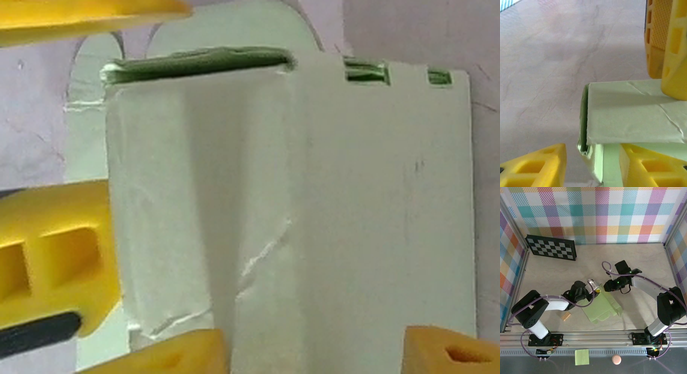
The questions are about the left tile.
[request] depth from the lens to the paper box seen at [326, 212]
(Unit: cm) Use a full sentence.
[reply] The distance between the lens and the paper box seen at [326, 212] is 9.5 centimeters.
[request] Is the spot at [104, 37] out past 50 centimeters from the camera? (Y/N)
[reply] N.
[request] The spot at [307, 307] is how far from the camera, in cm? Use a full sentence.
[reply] The z-distance from the camera to the spot at [307, 307] is 9.1 centimeters.
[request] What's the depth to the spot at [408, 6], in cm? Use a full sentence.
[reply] The spot at [408, 6] lies at roughly 17.5 centimeters from the camera.
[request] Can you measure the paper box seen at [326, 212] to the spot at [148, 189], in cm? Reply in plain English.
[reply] Straight-line distance, the paper box seen at [326, 212] to the spot at [148, 189]: 3.1 centimeters.
